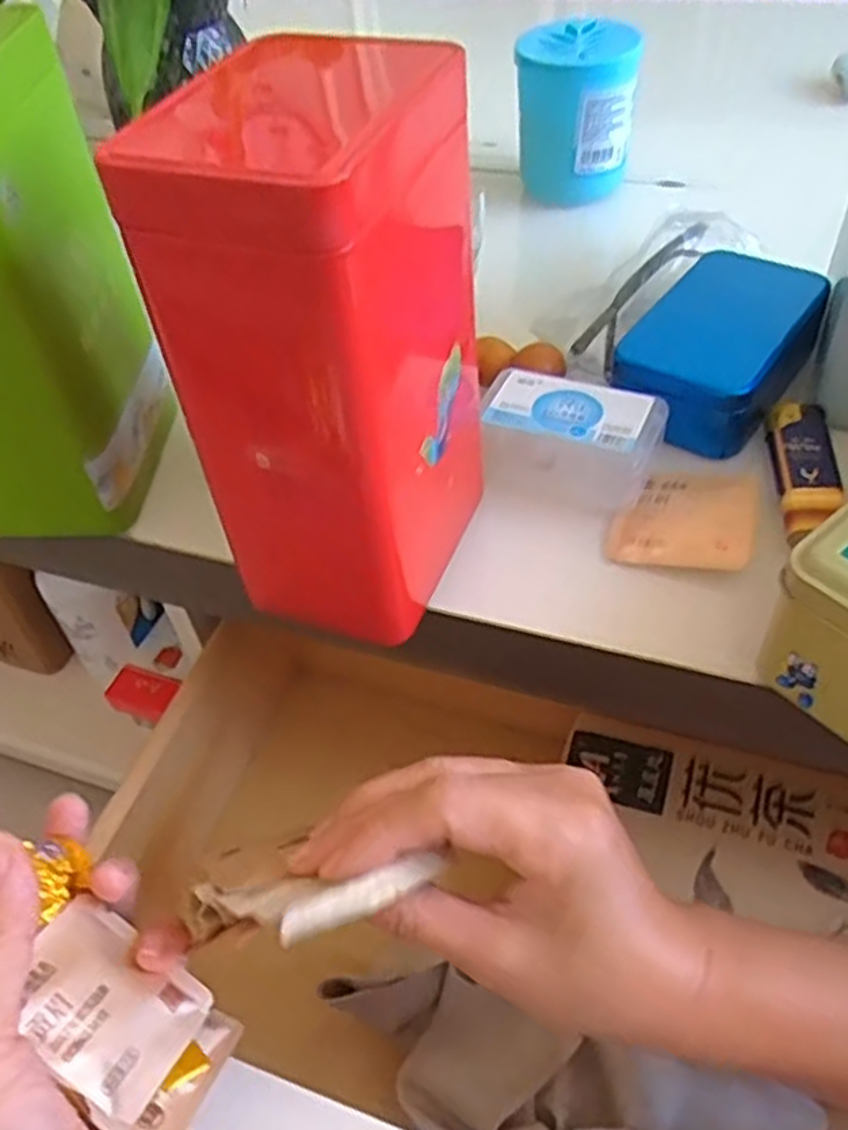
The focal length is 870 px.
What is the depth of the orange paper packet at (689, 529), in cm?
35.8
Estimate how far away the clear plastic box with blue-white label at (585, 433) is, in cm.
37.7
